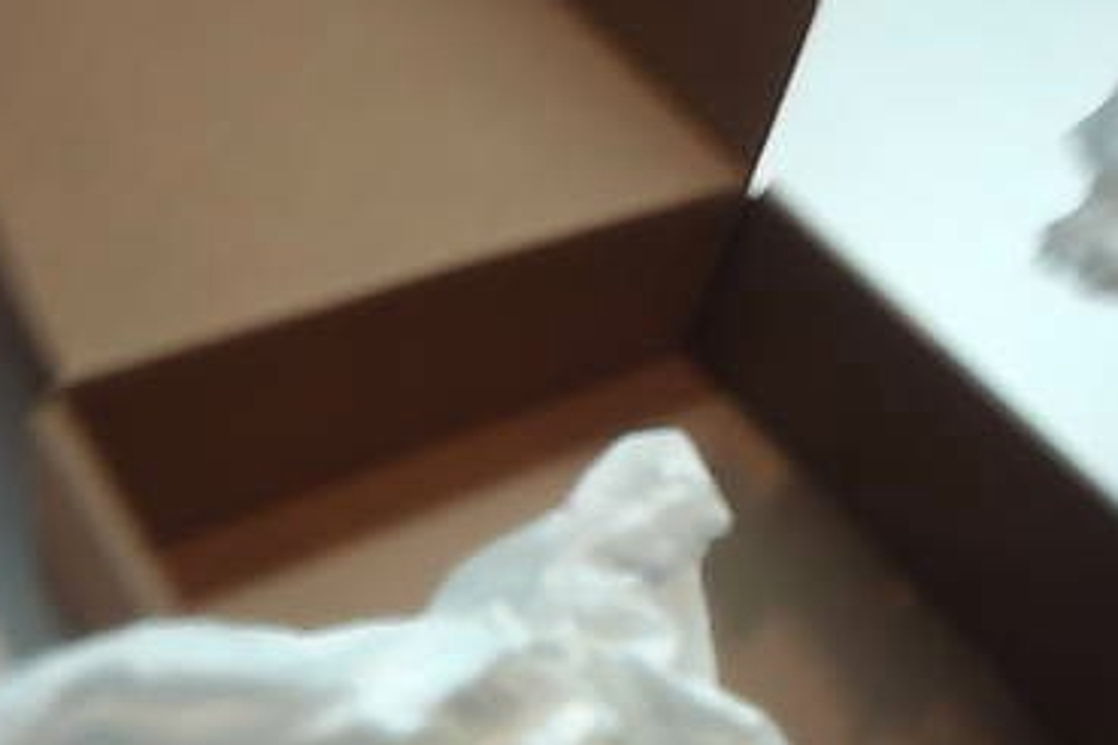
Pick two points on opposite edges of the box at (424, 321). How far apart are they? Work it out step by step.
Real span: about 22.9 cm
Endpoints: (53, 583), (792, 64)
Apparent span = sqrt((792 - 53)^2 + (583 - 64)^2) = 903 px
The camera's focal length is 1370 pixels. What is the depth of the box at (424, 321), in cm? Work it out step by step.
Depth = focal length * real span / apparent span = 1370 * 22.9 / 903 = 34.7 cm
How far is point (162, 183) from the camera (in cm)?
32.2
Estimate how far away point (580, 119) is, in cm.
37.6
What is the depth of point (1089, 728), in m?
0.333
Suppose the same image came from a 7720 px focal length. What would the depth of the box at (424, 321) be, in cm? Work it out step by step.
Depth = focal length * real span / apparent span = 7720 * 22.9 / 903 = 195.8 cm
